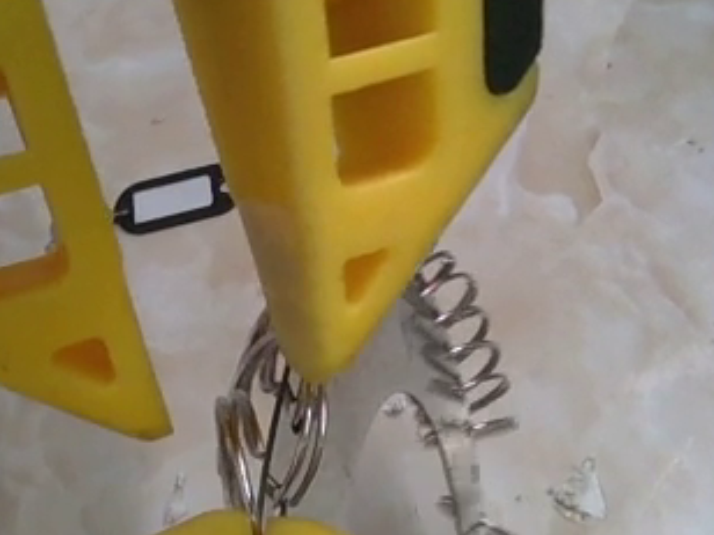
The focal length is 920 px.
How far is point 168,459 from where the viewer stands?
27.9cm

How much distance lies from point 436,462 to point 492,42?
19.4 cm

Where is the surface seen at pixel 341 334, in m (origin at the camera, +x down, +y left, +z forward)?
(0.007, 0.002, 0.094)

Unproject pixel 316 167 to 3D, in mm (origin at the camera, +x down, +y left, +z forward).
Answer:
(-9, 4, 84)

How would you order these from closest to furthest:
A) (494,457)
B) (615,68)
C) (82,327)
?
(82,327), (494,457), (615,68)

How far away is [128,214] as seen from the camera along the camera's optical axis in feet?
1.07

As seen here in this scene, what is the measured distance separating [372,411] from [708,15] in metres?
0.18

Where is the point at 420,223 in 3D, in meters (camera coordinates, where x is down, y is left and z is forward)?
(-0.004, -0.006, 0.092)

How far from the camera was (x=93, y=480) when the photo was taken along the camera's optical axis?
279mm

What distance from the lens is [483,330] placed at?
0.28m

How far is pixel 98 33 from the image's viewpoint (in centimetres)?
38.3

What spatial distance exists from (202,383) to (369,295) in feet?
0.67

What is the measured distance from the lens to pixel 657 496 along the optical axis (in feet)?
0.82

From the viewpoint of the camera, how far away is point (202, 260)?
31.3 centimetres

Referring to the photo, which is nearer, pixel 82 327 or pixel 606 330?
pixel 82 327

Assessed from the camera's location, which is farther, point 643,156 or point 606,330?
point 643,156

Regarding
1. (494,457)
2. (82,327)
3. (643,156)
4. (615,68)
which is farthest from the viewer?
(615,68)

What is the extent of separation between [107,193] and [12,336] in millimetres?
269

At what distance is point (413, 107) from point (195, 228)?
240mm

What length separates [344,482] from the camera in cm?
26.6

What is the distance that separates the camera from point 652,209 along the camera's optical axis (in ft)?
0.96

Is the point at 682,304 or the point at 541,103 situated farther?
the point at 541,103

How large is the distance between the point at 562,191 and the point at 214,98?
21.2 centimetres
